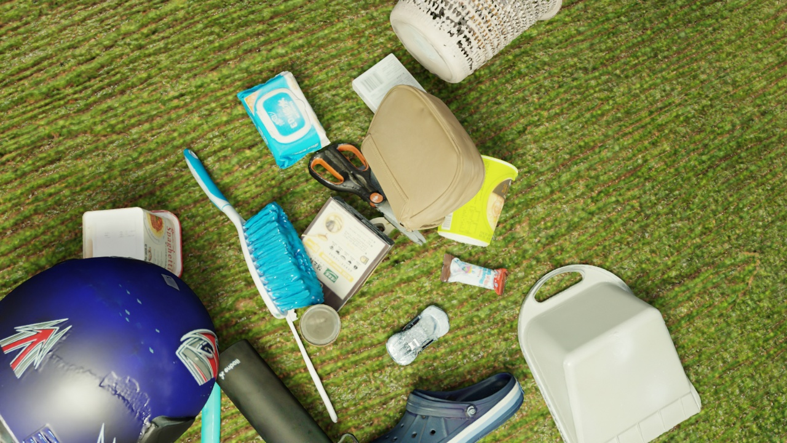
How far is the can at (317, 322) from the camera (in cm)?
77.3
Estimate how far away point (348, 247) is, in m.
0.80
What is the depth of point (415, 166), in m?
0.75
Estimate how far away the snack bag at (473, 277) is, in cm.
86.3
